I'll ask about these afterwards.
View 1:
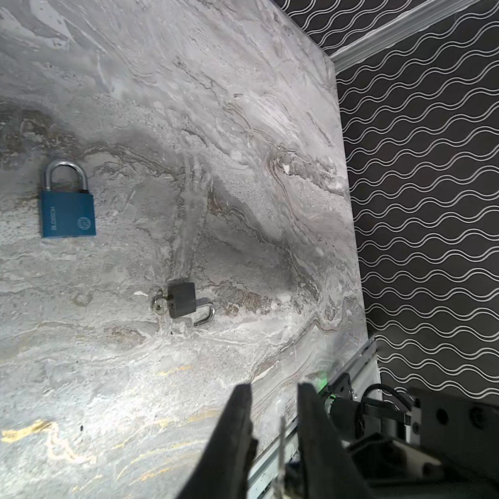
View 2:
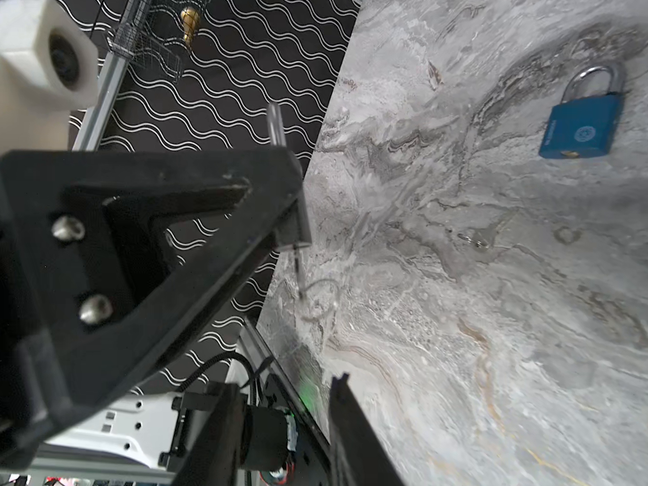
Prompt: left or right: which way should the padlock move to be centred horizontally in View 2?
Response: left

